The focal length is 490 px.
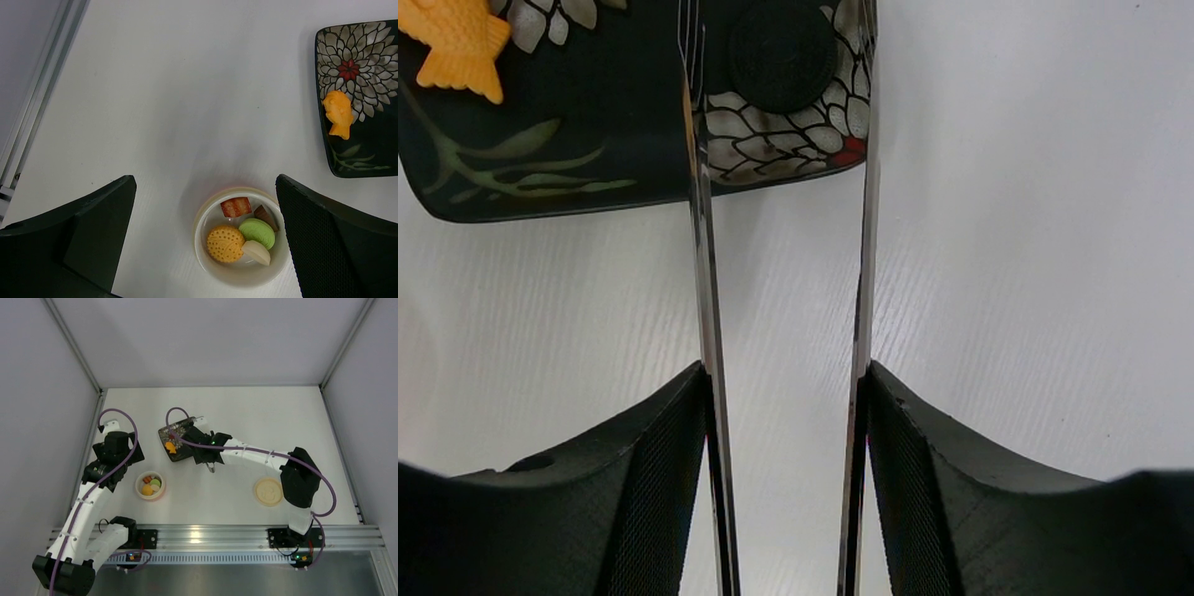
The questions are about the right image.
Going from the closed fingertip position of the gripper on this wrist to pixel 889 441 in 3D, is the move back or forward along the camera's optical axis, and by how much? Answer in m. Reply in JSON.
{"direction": "back", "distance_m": 0.046}

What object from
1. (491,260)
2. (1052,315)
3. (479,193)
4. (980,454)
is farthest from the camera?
(1052,315)

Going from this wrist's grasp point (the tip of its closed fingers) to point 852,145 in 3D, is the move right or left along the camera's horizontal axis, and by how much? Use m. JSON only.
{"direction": "right", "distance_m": 0.028}

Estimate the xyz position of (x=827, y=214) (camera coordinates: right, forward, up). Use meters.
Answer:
(0.015, 0.236, 0.043)

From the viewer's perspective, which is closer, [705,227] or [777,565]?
[705,227]

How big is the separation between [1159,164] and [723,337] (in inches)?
9.56

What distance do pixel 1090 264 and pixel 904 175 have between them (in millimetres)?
114

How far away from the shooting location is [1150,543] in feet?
0.110

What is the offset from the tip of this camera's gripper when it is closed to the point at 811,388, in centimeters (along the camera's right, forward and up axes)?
(1.2, 10.2, -2.4)

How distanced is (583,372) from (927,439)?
0.645 feet

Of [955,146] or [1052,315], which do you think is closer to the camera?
[955,146]

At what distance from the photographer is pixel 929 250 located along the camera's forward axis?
0.806 ft

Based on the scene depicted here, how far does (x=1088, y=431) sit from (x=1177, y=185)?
14.2 centimetres

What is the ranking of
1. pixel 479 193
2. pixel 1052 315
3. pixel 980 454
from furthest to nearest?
1. pixel 1052 315
2. pixel 479 193
3. pixel 980 454

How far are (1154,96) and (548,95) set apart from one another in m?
0.289

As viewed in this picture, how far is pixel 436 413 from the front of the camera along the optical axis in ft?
0.763

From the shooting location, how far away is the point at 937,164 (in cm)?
23.8

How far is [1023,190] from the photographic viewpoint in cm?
24.6

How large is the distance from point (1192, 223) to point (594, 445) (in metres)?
0.312

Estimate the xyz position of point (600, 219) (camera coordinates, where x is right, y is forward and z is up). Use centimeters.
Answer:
(-9.0, 22.5, 3.9)

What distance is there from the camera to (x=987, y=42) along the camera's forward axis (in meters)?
0.230

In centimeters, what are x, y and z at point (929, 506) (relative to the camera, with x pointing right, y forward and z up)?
(2.0, 7.3, -3.1)

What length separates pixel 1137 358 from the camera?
0.891ft

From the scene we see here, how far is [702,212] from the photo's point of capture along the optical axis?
22.5cm

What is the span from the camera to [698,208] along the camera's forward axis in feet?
0.731

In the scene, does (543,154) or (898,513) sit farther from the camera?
(543,154)

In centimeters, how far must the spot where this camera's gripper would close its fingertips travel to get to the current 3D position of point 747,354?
9.8
